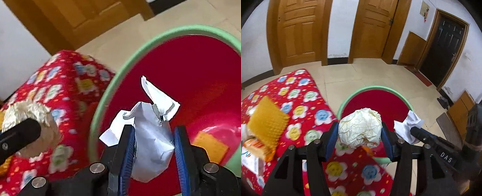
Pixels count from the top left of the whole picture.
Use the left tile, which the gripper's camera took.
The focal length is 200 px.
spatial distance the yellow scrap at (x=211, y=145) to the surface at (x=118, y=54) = 45.6 inches
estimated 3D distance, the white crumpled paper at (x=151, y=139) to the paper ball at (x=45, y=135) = 3.7 inches
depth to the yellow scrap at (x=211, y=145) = 14.4 inches
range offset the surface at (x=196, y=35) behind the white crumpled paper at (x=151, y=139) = 4.4 inches
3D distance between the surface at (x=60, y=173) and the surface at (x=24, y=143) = 3.2 inches
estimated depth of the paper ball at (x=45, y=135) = 6.4 inches
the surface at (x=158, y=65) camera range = 12.4 inches
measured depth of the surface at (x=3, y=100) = 84.1 inches
